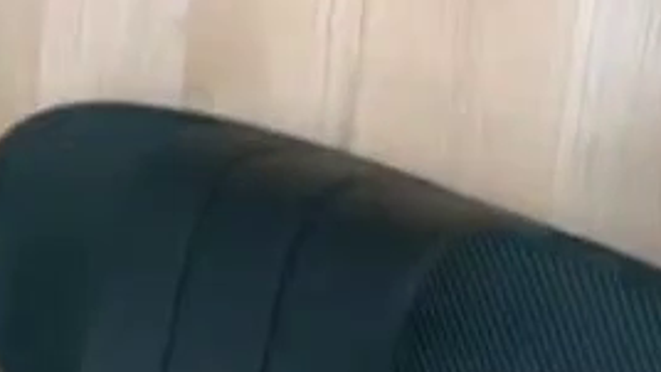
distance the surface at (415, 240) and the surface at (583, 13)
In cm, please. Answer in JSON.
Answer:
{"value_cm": 6.2}
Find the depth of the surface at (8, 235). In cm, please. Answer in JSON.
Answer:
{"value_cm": 18.5}
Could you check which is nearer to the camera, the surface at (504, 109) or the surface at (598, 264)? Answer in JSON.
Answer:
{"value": "surface at (598, 264)"}
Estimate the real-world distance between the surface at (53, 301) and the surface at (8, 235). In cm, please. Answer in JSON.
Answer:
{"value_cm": 2.2}
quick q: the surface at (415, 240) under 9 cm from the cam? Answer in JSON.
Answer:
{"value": false}
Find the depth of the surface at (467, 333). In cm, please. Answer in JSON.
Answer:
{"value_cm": 13.6}
